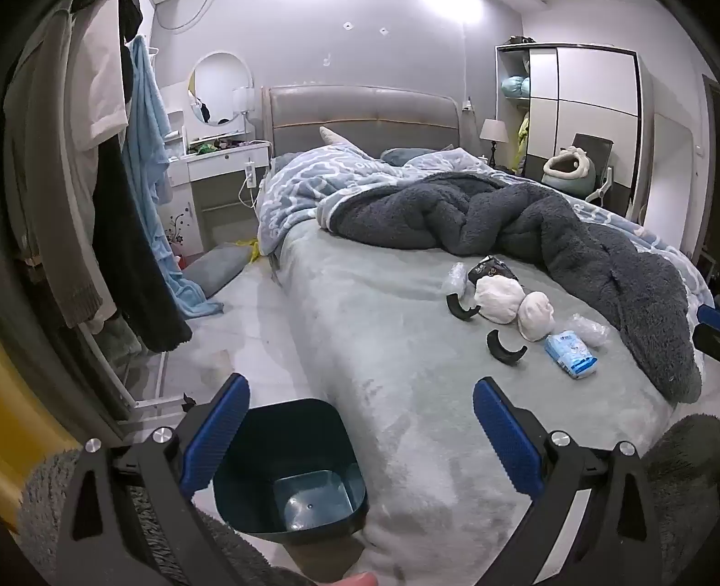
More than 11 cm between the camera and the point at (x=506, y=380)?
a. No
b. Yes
b.

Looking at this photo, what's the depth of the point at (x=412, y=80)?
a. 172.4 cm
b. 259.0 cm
a.

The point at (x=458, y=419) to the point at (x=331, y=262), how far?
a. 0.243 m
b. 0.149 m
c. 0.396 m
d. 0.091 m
c.

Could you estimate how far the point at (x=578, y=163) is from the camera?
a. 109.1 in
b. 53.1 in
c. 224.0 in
b.

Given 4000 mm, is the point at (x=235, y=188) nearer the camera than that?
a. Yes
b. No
a.

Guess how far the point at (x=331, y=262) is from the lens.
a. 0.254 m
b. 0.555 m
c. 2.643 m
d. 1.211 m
b.

